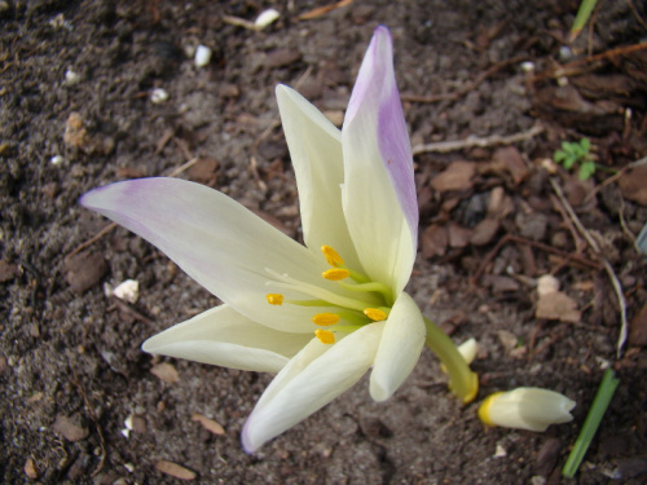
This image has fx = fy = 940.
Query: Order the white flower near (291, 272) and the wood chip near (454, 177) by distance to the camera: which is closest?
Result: the white flower
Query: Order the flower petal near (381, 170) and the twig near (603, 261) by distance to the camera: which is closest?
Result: the flower petal
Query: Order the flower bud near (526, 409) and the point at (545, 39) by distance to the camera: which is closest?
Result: the flower bud near (526, 409)
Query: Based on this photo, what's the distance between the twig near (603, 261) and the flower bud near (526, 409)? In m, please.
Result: About 0.048 m, straight-line.
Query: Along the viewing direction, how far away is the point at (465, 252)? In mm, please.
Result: 238 mm from the camera.
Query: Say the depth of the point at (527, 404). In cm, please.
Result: Depth: 20.4 cm.
